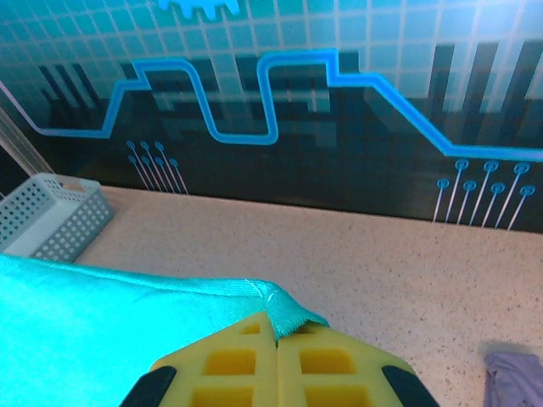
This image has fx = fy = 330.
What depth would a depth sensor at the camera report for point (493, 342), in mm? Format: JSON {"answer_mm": 419}
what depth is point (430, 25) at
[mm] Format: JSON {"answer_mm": 370}
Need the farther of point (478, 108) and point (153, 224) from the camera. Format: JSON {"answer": "point (153, 224)"}
